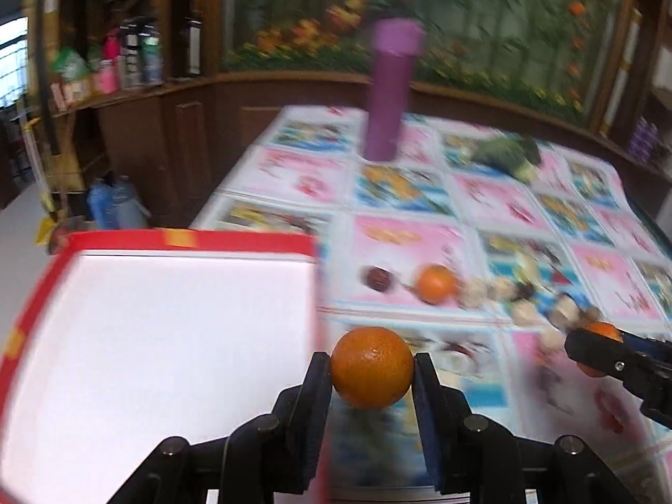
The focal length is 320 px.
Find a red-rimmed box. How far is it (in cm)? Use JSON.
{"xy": [175, 238], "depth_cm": 24.9}
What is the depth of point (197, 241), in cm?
25.4
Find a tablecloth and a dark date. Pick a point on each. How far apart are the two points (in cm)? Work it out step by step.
Tablecloth: at (511, 206), depth ≈ 43.6 cm
Dark date: at (376, 278), depth ≈ 28.1 cm
Gap in the image plane ≈ 22.6 cm
Depth gap = 43.6 − 28.1 = 15.5 cm
Total distance = √(gap in the image plane² + depth gap²) = √(22.6² + 15.5²) = 27.4 cm
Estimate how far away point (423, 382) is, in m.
0.102
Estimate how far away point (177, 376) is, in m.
0.184
